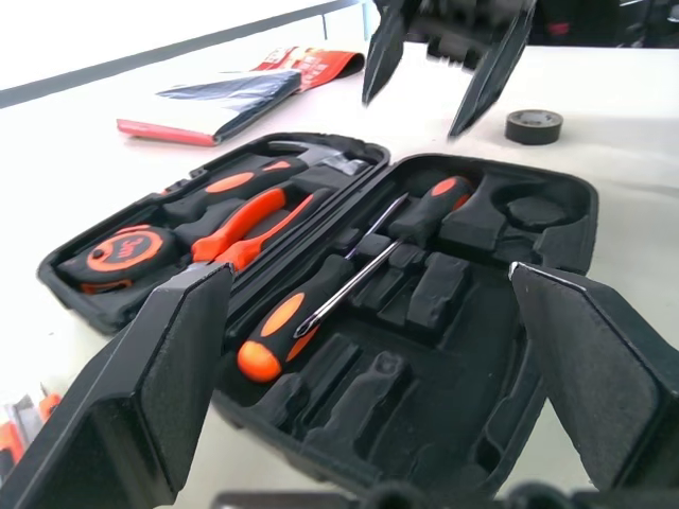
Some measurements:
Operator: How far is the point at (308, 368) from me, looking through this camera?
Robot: 19.2 centimeters
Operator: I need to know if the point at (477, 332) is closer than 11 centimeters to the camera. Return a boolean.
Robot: false
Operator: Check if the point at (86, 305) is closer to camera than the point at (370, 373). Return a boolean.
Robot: false
